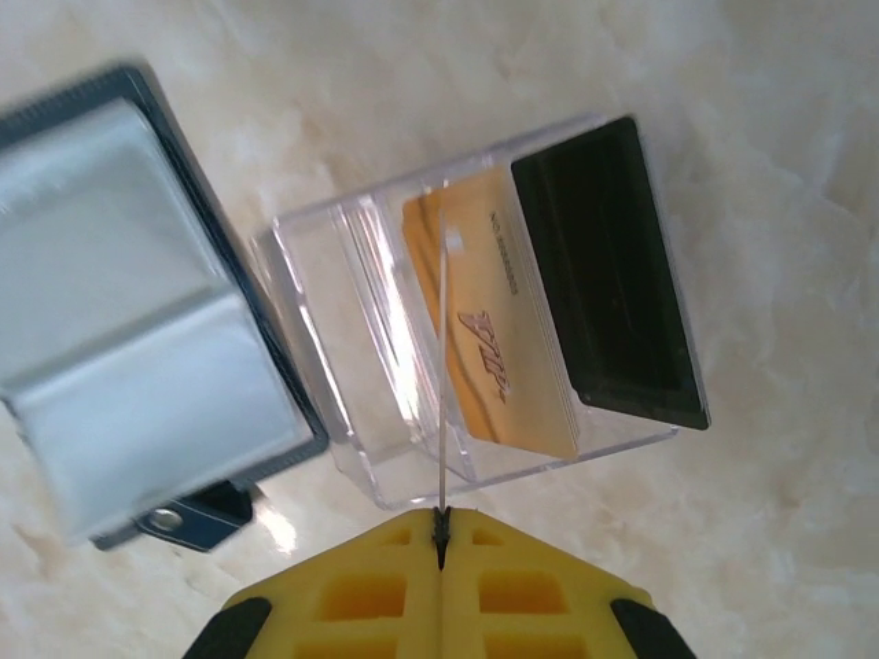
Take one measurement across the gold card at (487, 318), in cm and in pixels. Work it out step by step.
Physical size ≈ 9.1 cm
Endpoints: (449, 186), (524, 448)
Size in the image = √((524 - 449)² + (448 - 186)²) = 273 px
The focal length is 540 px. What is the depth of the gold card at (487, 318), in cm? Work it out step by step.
Distance from the camera = focal length × physical size / size in the image = 540 × 9.1 / 273 = 18.0 cm
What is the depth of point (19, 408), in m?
0.20
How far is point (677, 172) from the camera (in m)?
0.22
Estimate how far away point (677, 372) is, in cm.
15.2
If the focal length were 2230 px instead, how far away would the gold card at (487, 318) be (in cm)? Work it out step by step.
Distance from the camera = focal length × physical size / size in the image = 2230 × 9.1 / 273 = 74.3 cm
